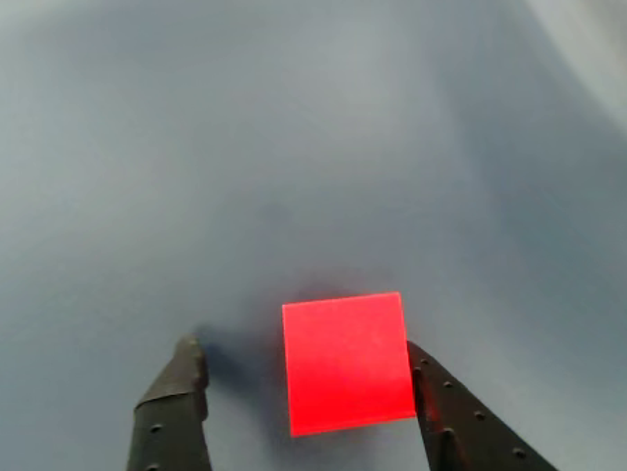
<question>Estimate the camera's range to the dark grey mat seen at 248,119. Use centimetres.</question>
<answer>Roughly 14.6 cm.</answer>
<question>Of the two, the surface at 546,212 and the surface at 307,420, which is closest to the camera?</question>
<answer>The surface at 307,420.</answer>
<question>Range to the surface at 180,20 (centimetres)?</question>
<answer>Roughly 15.1 cm.</answer>
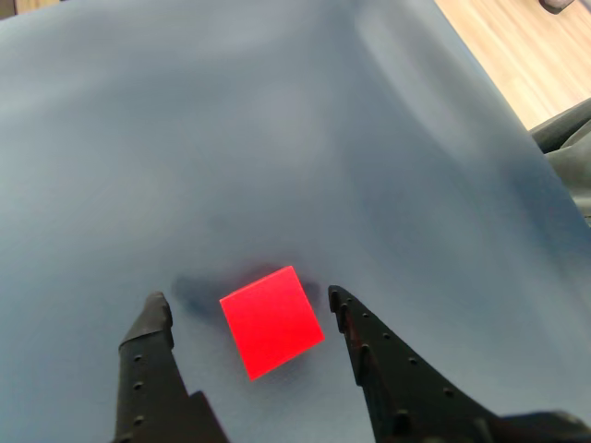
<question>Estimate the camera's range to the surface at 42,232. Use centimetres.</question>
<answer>Roughly 13.2 cm.</answer>
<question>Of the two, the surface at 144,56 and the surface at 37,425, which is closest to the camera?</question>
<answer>The surface at 37,425.</answer>
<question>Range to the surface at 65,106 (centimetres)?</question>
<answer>Roughly 14.6 cm.</answer>
